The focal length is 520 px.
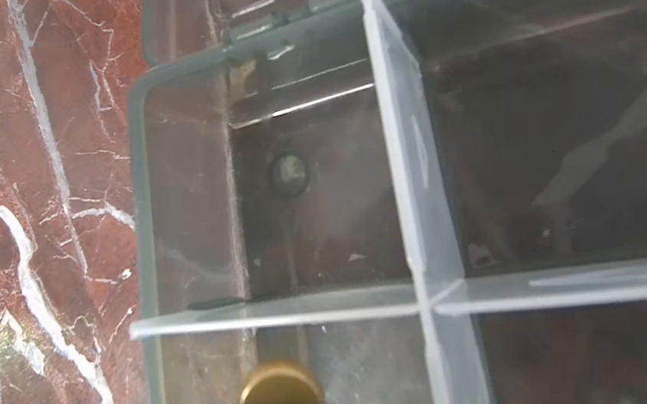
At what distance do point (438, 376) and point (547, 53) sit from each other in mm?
93

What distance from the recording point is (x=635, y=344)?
0.462 feet

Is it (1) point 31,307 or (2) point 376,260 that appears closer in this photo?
(2) point 376,260

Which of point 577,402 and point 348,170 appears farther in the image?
point 348,170

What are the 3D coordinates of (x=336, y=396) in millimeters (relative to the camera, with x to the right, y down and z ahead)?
(3, 53, 165)

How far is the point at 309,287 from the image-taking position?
0.558 feet

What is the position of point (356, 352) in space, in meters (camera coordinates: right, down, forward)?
(0.009, 0.041, 0.164)

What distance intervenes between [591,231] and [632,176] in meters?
0.016

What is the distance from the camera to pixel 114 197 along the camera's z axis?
8.03 inches

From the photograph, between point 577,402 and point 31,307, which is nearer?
point 577,402

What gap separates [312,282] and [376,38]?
8.5cm

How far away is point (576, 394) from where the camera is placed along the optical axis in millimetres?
145

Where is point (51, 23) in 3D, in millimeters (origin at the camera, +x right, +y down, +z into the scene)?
(-128, -78, 223)

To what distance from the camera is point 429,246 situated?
0.112m

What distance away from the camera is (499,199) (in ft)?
0.497

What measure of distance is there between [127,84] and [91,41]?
0.101ft

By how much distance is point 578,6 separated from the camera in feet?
0.466

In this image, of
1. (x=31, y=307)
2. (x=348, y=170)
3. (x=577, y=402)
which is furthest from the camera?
(x=31, y=307)

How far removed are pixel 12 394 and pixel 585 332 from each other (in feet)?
0.707

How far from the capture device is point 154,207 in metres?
0.141

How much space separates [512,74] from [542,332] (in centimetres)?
6.5

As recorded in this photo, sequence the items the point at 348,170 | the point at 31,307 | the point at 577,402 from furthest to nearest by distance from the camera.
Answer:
the point at 31,307, the point at 348,170, the point at 577,402

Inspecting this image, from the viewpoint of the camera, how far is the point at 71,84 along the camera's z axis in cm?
21.6
